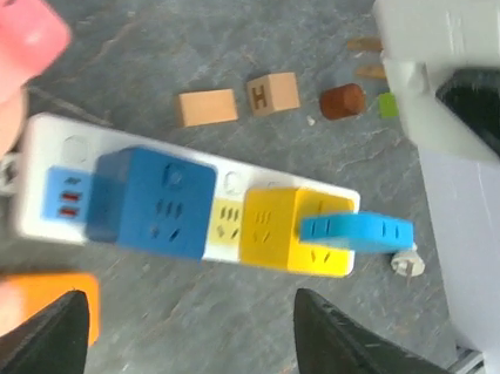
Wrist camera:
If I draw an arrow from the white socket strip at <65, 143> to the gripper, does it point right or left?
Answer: right
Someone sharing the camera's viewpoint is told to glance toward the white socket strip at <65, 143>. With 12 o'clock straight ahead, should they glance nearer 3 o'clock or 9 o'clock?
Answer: 9 o'clock
